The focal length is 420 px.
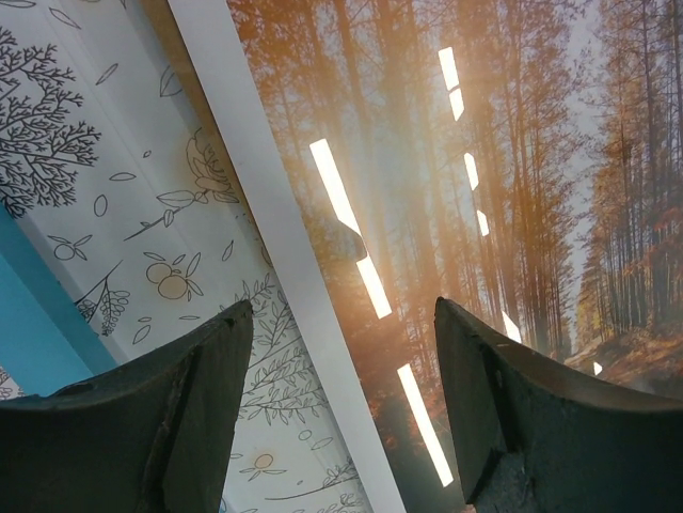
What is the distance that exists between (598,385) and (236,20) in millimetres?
139

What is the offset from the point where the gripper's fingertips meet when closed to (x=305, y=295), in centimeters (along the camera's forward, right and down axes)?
(2.2, -1.5, -0.4)

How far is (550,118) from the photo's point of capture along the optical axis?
186mm

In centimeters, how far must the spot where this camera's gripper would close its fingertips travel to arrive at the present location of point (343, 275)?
2.8

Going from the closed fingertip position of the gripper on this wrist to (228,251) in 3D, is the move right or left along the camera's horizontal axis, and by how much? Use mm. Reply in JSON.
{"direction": "left", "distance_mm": 43}

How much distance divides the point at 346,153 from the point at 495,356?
0.313 feet

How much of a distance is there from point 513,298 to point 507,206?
0.050 metres

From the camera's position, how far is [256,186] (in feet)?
0.491

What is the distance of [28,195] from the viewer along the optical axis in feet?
0.431

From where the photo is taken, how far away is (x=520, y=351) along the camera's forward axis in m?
0.097

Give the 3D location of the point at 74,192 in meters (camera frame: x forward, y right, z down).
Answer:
(0.135, -0.090, -0.021)

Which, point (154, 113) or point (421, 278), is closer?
point (154, 113)

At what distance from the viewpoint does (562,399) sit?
63mm

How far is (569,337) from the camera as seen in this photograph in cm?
23.8

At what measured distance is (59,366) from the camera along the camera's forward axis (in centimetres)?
13.2

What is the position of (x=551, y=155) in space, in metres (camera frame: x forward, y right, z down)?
(0.193, 0.094, -0.047)

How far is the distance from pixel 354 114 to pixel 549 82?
0.300 ft

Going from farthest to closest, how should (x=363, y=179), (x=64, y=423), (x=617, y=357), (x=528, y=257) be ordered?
(x=617, y=357), (x=528, y=257), (x=363, y=179), (x=64, y=423)

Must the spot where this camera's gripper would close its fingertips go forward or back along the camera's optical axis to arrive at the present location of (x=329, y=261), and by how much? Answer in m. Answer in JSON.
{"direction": "forward", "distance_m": 0.020}

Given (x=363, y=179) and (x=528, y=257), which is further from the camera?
(x=528, y=257)

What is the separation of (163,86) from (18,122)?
0.043 m

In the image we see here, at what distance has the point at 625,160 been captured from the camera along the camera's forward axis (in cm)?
21.1

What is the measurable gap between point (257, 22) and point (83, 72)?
0.182ft

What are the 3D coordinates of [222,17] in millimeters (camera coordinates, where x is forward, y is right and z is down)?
(130, -39, -75)

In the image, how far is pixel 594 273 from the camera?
9.03 inches

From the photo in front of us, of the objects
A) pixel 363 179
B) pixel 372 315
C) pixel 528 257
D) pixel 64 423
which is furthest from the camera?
pixel 528 257

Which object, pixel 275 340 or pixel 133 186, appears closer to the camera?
pixel 133 186
